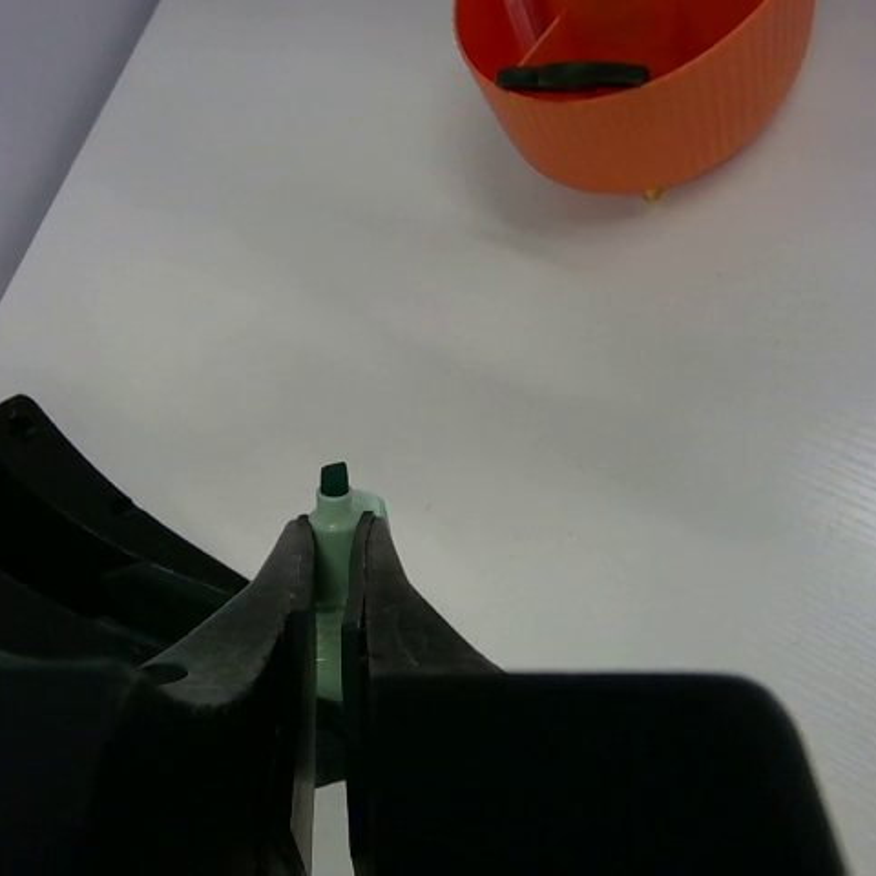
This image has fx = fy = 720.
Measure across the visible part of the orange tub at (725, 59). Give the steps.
Physical size ≈ 13.1 cm
Edges: (484, 96), (785, 96)
Size in pixels = 785 - 484 = 301 px
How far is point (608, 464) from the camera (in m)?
0.340
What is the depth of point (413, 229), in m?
0.434
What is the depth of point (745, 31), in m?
0.269
